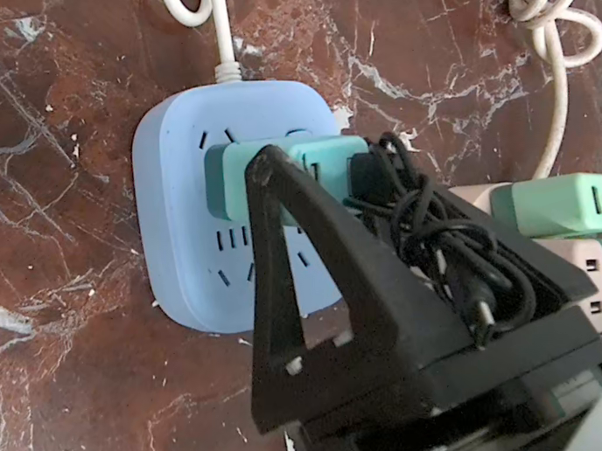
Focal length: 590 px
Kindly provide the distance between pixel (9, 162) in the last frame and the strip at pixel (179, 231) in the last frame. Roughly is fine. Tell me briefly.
That's roughly 7 cm.
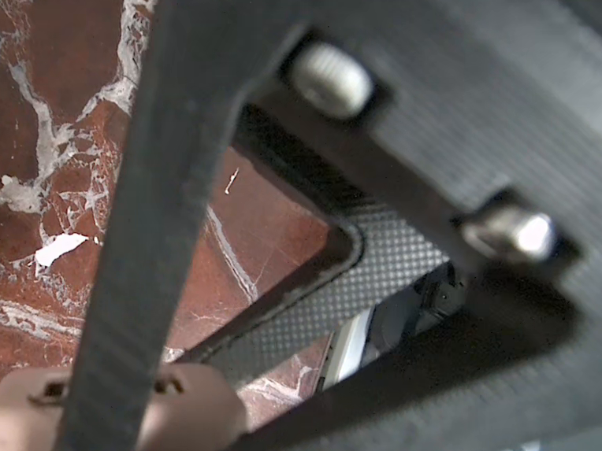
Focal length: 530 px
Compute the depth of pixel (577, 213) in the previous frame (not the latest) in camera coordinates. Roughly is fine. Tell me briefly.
Roughly 33 cm.
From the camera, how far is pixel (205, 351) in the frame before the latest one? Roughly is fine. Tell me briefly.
Somewhere near 27 cm.
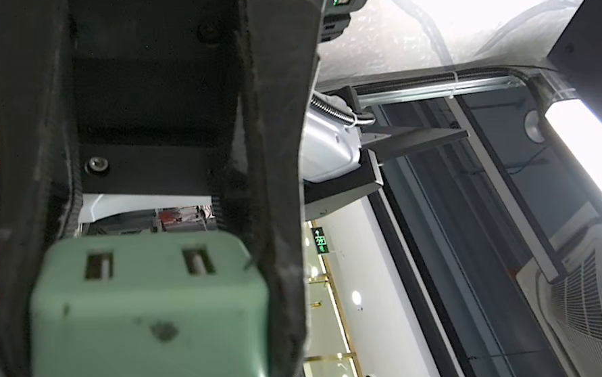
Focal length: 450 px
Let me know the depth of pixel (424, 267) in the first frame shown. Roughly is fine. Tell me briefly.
Roughly 19 cm from the viewpoint.
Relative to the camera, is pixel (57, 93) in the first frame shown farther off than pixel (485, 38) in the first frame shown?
No
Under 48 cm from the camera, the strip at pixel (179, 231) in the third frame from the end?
Yes
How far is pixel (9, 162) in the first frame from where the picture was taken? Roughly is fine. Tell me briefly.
Maybe 21 cm.
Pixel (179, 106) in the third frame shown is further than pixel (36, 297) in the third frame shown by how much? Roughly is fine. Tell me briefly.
7 cm behind.
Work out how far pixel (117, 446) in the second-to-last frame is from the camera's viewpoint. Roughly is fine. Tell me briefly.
Approximately 6 cm.
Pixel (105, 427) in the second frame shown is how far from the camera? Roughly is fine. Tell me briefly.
It's about 6 cm away.
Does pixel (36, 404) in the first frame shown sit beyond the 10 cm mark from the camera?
Yes
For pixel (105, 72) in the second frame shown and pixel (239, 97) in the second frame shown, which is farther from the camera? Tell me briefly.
It would be pixel (105, 72) in the second frame shown.
